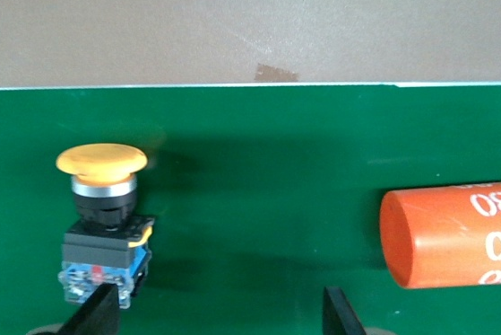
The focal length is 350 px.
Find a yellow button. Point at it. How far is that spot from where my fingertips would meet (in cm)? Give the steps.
Where the fingertips would meet: at (224, 294), depth ≈ 16.4 cm
Yellow button: at (99, 165), depth ≈ 15.8 cm
Ahead = object depth − fingertip depth = 15.8 − 16.4 = -0.6 cm
Right of the fingertips ≈ -5.6 cm
Down from the fingertips ≈ -6.1 cm
Straight-line distance = √(ahead² + right² + down²) = √((-0.6)² + (-5.6)² + (-6.1)²) = 8.3 cm
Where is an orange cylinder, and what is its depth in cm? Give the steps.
Position in the image: (454, 235)
Edges: (454, 185), (460, 285)
Apparent size = √((460 − 454)² + (285 − 185)²) = 100 px
True size ≈ 4.6 cm
Depth = focal length × true size ÷ apparent size = 350 × 4.6 ÷ 100 = 16.1 cm
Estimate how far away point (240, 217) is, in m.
0.186
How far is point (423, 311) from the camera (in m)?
0.193
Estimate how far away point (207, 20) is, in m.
0.232
